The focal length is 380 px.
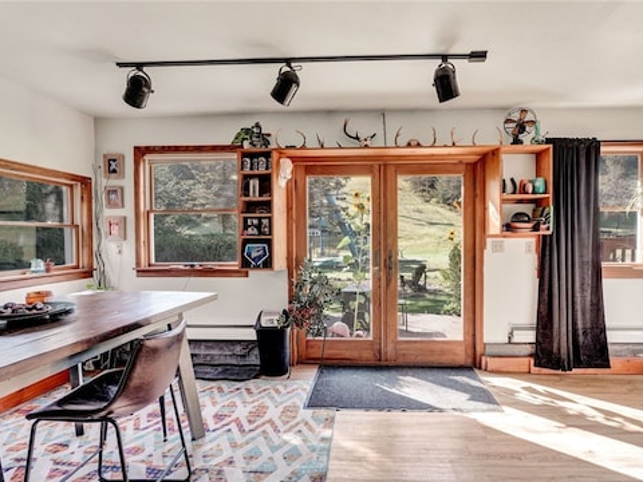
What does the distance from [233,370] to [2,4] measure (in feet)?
9.79

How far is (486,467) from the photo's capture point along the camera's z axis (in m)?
2.04

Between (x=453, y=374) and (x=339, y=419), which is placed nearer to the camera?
(x=339, y=419)

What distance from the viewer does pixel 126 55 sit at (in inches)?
102

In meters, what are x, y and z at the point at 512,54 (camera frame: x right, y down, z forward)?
(1.24, -1.21, 2.35)

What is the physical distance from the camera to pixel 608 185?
3.32 metres

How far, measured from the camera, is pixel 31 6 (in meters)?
2.07

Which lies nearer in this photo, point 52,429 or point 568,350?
point 52,429

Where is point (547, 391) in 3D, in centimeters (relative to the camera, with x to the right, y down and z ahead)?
(186, 124, 295)

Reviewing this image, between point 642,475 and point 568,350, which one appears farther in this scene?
point 568,350

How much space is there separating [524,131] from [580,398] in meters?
2.25

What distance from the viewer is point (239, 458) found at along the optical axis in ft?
7.42

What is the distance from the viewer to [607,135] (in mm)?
3261

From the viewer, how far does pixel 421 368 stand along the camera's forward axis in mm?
3559

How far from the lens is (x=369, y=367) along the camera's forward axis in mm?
3636

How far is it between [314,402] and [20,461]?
5.79 ft

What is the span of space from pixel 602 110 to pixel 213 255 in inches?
155

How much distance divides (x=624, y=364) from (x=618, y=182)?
169cm

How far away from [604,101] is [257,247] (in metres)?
3.32

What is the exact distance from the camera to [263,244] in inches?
138

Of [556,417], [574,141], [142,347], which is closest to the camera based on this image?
[142,347]

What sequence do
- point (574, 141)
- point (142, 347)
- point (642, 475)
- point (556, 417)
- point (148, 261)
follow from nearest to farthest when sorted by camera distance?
1. point (142, 347)
2. point (642, 475)
3. point (556, 417)
4. point (574, 141)
5. point (148, 261)

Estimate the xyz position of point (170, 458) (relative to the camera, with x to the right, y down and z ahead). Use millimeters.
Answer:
(-867, 1269, 2298)
